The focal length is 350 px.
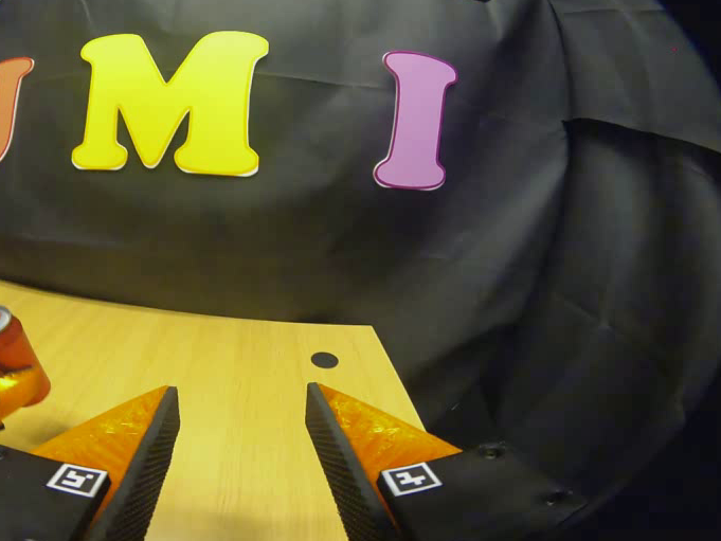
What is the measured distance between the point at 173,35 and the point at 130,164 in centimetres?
30.0

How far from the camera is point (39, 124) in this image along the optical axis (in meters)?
0.372

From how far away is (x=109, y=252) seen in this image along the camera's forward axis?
1.779 ft

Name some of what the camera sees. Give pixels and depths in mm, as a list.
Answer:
- black cloth wall (253, 221): 604 mm

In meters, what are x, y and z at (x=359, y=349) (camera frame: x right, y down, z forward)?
(0.005, 0.199, 0.746)

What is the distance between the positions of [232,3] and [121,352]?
79.5 centimetres

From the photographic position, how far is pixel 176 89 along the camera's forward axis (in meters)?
0.449

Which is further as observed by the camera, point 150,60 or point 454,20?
point 454,20

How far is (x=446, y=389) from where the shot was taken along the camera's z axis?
99.8 cm

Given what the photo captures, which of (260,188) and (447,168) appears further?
(447,168)

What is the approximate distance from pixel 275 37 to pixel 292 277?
1.797 ft

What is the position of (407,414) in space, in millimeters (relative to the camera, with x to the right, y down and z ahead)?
(104, 290, 566)

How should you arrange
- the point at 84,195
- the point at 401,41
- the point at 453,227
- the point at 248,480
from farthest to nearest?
the point at 453,227
the point at 401,41
the point at 84,195
the point at 248,480

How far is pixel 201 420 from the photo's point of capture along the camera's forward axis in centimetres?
43.1

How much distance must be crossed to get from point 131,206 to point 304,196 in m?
0.331

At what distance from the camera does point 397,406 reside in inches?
23.12

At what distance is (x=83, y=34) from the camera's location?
32.8 cm

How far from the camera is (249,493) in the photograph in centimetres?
33.5
